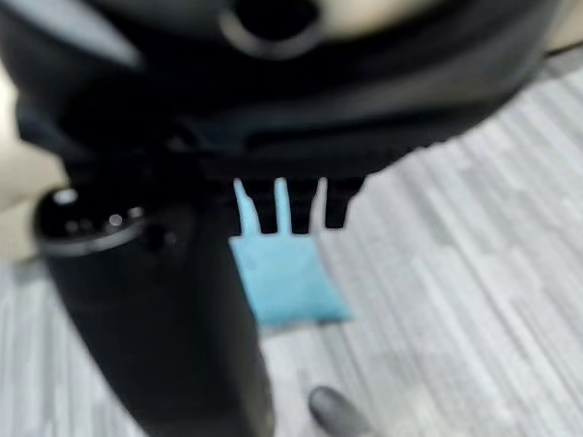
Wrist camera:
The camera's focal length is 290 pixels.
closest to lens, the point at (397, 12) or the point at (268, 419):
the point at (397, 12)
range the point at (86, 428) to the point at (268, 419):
80.8 centimetres
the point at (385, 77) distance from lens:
4.5 centimetres
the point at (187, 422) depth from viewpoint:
6.4 centimetres
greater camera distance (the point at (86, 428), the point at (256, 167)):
the point at (86, 428)
